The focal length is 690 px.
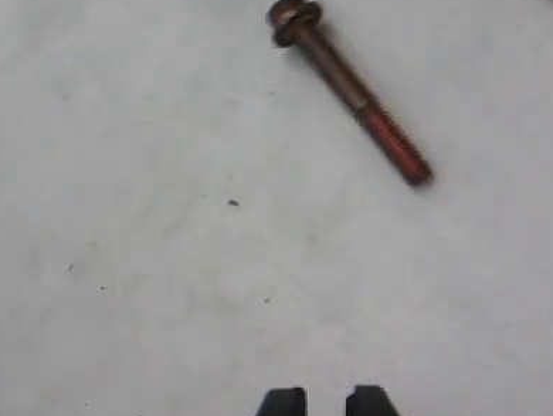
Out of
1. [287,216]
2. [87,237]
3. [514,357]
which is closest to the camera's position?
[514,357]

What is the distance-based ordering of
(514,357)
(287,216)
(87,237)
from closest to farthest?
(514,357) < (287,216) < (87,237)

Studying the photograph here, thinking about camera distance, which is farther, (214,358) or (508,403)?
(214,358)

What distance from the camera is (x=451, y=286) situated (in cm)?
21.1

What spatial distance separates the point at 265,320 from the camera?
0.763 ft

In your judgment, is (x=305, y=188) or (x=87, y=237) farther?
(x=87, y=237)

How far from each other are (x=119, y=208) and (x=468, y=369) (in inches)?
5.23

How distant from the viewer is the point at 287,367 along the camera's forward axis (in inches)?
9.04

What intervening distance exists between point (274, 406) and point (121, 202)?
0.531 feet

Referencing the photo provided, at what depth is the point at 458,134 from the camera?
211 mm

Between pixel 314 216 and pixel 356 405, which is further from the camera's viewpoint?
pixel 314 216

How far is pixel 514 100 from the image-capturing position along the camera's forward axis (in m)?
0.206

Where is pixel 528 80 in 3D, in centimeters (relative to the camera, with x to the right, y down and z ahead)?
(7.5, -3.8, 20.5)

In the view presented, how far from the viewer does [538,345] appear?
0.662ft

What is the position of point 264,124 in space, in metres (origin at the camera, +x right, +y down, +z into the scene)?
(-0.004, -0.028, 0.234)

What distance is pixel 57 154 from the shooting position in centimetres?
26.5

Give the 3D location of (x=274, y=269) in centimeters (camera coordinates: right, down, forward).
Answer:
(-0.1, 2.0, 23.2)

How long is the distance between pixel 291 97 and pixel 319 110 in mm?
11

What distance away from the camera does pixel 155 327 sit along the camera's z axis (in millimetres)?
247

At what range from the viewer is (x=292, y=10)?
22.2cm

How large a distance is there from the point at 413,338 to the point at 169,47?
129 millimetres

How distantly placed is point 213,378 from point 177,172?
72 millimetres

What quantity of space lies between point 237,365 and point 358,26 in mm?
119
